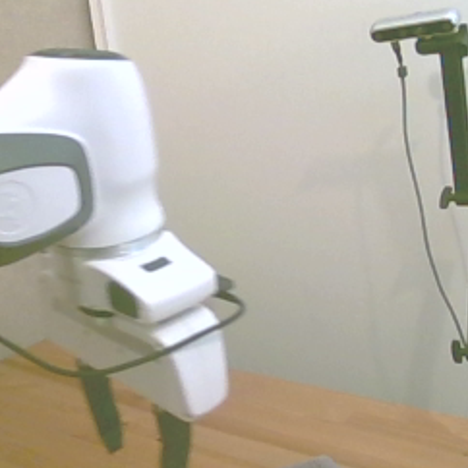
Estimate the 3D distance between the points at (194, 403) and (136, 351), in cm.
6.4
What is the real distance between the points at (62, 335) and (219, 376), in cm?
17.2
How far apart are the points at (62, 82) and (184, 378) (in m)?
0.214
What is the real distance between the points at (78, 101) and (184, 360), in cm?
18.7
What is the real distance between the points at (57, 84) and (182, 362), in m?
0.203
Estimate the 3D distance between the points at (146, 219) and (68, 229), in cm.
6.8
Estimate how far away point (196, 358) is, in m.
0.528
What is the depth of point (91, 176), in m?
0.503
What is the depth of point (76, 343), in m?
0.642
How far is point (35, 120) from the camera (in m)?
0.489
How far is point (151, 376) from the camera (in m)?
0.565
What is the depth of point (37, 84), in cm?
49.6
